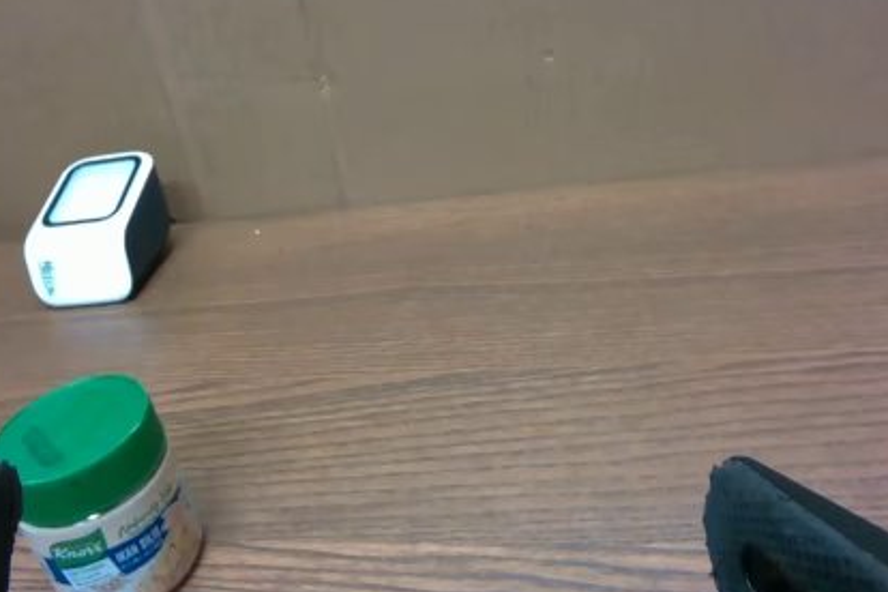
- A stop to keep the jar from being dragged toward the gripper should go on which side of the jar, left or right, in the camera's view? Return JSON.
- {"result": "right"}
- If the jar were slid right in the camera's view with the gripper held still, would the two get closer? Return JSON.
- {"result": "yes"}
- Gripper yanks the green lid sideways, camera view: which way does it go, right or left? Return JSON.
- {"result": "right"}
